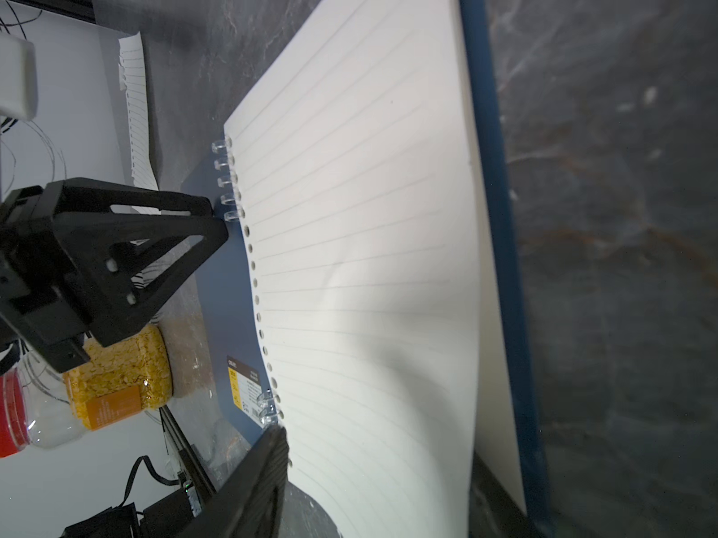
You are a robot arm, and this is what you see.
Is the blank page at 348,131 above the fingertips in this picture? yes
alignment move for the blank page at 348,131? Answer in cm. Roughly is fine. 1 to the left, 8 up
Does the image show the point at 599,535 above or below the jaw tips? below
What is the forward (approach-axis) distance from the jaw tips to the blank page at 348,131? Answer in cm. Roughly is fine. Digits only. 5
